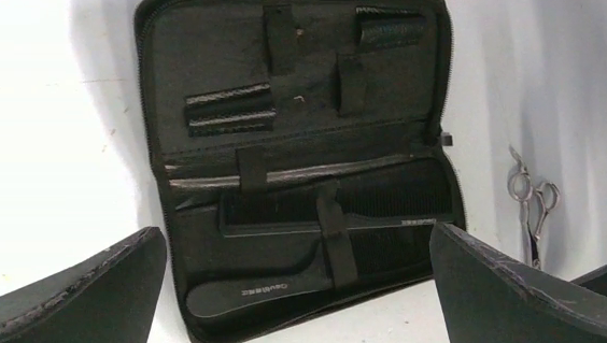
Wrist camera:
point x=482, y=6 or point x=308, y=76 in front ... point x=308, y=76
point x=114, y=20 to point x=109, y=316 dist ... 22.6 centimetres
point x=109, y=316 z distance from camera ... 10.6 centimetres
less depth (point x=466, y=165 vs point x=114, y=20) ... point x=114, y=20
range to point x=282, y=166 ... 30.3 centimetres
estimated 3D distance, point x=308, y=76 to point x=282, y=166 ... 6.0 centimetres
